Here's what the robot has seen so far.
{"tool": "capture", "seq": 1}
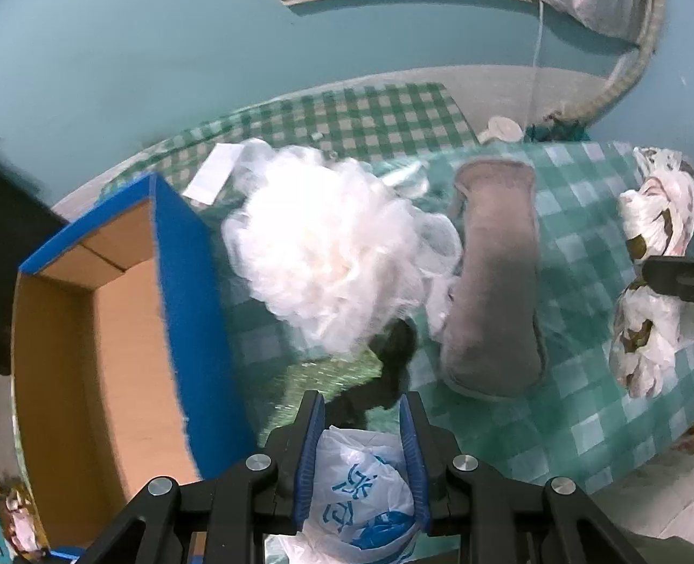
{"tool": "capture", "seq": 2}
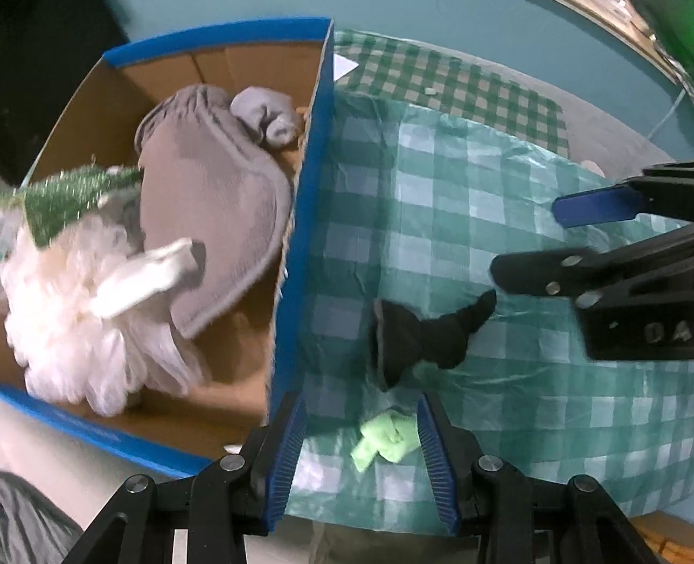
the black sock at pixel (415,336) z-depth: 0.209 m.
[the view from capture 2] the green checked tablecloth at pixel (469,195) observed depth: 0.276 m.
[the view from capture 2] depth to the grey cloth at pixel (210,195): 0.161 m.
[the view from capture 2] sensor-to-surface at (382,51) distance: 0.727 m.
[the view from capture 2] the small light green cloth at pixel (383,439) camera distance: 0.207 m.
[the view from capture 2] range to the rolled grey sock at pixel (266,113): 0.240 m.
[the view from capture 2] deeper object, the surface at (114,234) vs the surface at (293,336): The surface at (293,336).
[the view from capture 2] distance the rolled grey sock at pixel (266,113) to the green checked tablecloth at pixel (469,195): 0.188 m.
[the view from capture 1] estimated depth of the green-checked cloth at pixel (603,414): 0.225 m.
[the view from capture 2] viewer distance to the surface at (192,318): 0.160 m.
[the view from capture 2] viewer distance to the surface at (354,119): 0.294 m.
